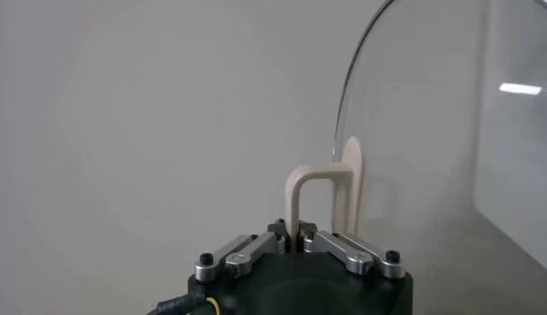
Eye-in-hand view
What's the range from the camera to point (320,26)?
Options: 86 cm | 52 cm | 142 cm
52 cm
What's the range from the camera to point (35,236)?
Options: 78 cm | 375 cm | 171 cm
78 cm
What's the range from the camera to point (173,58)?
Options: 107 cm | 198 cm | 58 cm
58 cm
